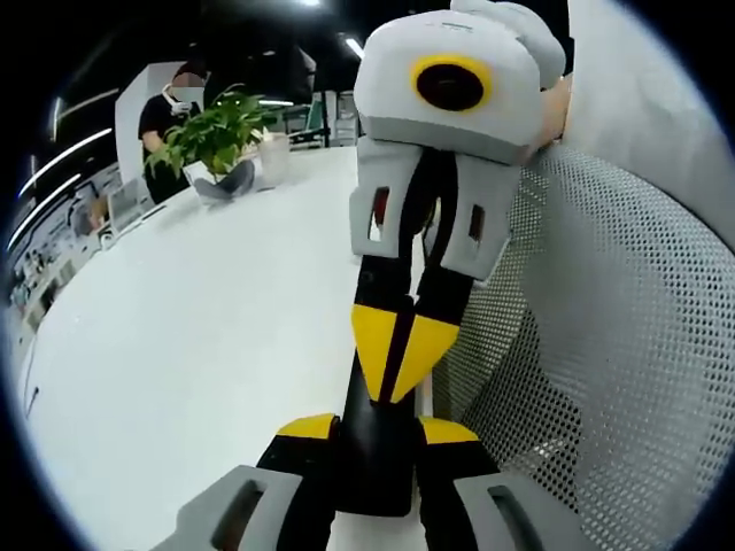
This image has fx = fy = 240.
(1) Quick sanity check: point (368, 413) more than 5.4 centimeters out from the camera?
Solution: yes
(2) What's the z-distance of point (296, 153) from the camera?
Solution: about 119.9 centimeters
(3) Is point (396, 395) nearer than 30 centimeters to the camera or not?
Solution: yes
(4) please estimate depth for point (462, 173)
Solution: about 9.7 centimeters
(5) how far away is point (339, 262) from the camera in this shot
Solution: about 25.5 centimeters
